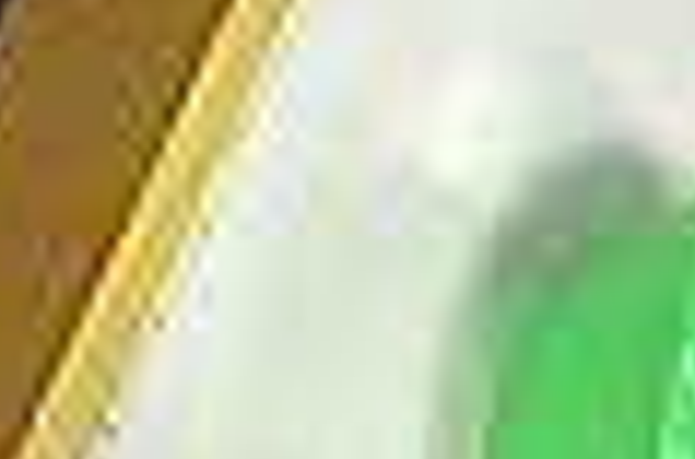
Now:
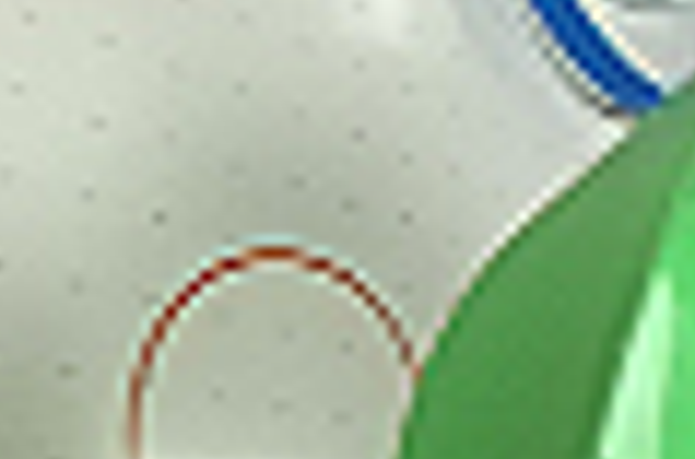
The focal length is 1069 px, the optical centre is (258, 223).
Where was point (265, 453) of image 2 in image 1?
out of view
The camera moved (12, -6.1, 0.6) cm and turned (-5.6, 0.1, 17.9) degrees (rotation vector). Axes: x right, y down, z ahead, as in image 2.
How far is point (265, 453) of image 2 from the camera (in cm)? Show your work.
Same point in image 1: out of view, so can't triangulate
Depth: about 33.0 cm
